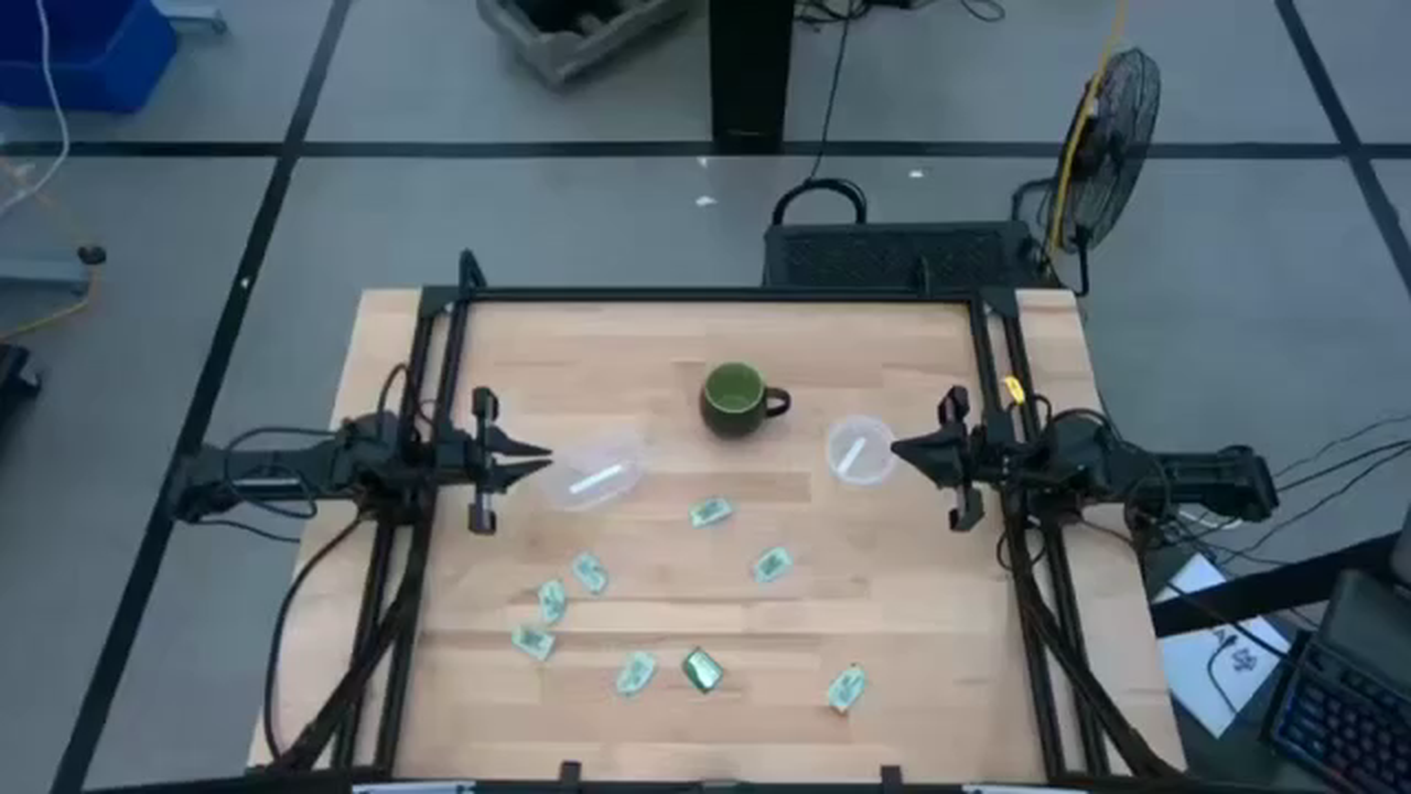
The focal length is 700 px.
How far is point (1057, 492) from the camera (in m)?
0.899
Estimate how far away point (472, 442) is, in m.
0.871
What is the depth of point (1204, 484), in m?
0.856
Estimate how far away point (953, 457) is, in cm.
82.1
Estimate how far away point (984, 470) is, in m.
0.825
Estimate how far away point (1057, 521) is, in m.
0.907
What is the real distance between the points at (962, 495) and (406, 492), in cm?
70.5
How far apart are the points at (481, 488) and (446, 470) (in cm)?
5.8
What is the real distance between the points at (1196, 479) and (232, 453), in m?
1.186
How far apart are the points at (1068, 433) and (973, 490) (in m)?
0.119
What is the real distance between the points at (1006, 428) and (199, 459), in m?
0.966
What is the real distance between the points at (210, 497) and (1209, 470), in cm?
125.1
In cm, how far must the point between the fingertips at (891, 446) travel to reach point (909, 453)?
2.2
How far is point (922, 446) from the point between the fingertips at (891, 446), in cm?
3.9
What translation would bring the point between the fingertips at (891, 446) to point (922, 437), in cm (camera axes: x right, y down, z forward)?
3.7, -1.1, 0.0
